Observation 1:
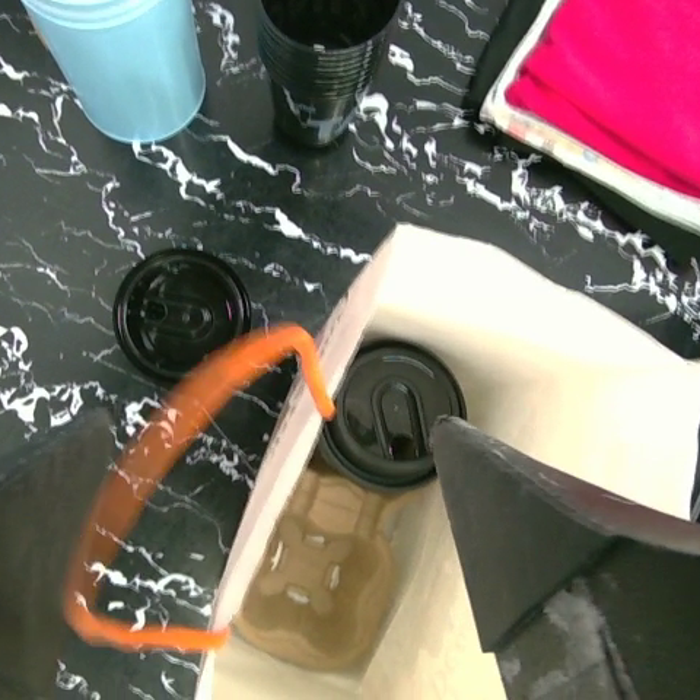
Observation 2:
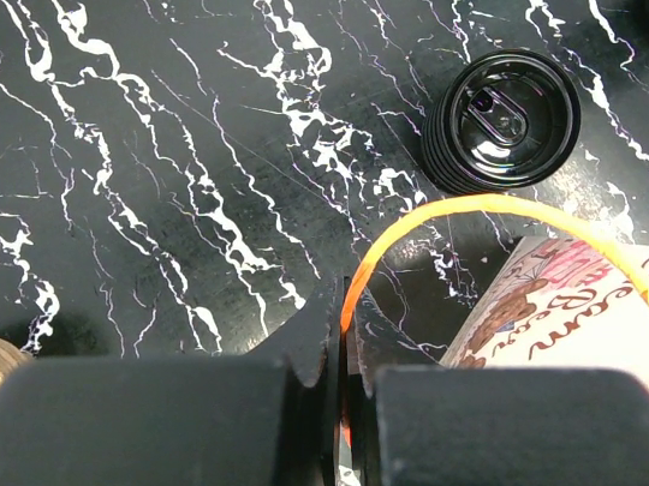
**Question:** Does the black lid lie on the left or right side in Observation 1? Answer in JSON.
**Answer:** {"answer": "left"}

